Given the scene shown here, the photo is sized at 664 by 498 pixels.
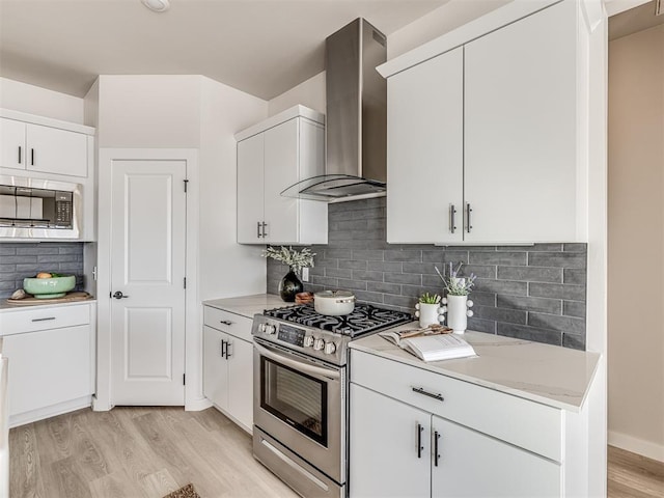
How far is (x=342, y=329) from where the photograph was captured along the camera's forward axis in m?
1.84

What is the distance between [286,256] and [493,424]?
1.97m

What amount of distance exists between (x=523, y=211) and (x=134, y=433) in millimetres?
2911

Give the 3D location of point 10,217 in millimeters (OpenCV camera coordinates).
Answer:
(-2436, -240, 2734)

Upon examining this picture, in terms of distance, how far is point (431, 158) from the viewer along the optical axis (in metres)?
1.83

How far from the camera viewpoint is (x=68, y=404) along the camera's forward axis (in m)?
2.95

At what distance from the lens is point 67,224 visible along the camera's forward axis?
3.00m

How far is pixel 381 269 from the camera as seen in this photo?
2.49m

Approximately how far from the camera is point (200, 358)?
9.78ft

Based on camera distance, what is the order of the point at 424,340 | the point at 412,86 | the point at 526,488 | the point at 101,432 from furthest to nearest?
the point at 101,432
the point at 412,86
the point at 424,340
the point at 526,488

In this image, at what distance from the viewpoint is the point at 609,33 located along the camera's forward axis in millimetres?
2363

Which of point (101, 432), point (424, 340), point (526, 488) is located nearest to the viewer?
point (526, 488)

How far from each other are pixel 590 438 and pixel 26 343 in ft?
11.7

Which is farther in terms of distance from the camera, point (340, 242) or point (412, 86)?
point (340, 242)

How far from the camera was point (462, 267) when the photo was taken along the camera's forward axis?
206cm

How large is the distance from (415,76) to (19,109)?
131 inches

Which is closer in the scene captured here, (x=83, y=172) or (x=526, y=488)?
(x=526, y=488)

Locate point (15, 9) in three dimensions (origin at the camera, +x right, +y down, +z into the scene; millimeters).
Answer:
(-1917, -1446, 2180)

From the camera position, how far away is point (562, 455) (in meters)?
1.13

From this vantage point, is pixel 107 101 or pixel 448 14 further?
pixel 107 101

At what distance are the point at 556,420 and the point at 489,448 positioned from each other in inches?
11.0

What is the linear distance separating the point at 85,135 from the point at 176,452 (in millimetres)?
2659

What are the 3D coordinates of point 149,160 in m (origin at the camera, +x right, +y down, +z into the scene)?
(-1.50, -0.73, 2.96)
